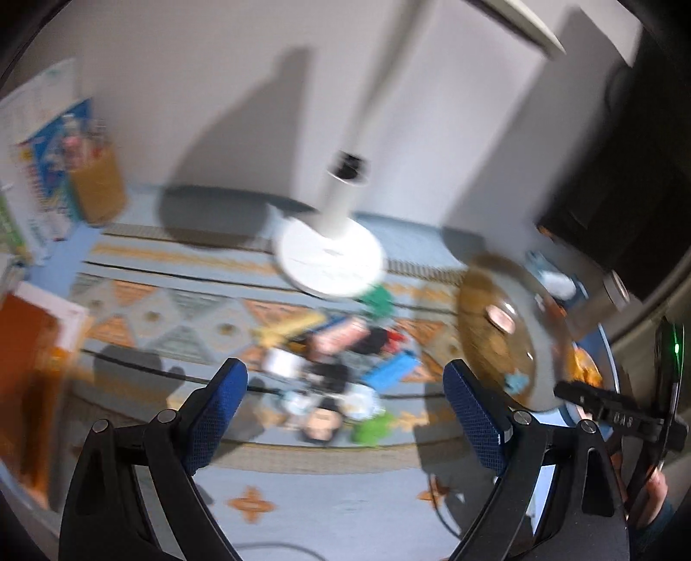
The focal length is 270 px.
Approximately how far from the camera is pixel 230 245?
13.88 inches

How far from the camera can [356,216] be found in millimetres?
449

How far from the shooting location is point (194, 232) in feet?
1.142

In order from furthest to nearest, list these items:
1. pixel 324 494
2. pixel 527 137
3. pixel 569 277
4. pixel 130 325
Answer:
pixel 569 277 → pixel 527 137 → pixel 130 325 → pixel 324 494

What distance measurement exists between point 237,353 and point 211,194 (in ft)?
0.934

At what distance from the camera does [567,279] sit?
0.456 metres

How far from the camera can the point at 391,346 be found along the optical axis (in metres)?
0.315

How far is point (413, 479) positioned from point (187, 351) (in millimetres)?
289

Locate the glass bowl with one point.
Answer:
(497, 328)

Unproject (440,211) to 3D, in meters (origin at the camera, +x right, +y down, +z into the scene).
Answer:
(0.176, -0.137, 0.442)

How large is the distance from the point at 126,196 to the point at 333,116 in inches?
15.04

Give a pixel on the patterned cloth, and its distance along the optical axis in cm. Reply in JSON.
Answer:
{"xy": [173, 311], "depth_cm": 27.3}

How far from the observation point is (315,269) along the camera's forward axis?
1.138 ft

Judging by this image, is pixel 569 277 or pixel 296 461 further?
pixel 569 277

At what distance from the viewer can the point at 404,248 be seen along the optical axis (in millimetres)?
446

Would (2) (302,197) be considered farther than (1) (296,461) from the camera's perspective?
Yes

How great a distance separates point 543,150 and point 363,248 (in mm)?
369

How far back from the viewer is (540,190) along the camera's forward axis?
377 millimetres

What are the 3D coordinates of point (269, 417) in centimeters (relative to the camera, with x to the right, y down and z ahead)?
(-7.4, 13.1, 24.0)
